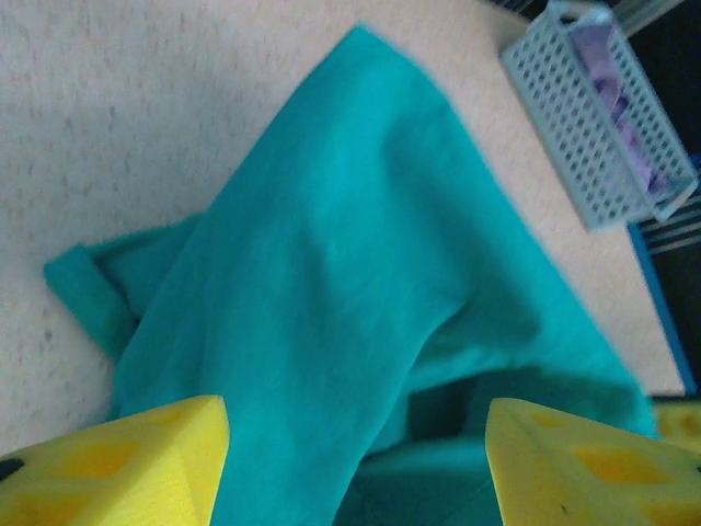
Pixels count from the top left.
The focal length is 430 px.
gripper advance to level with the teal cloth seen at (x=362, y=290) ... 2.6in
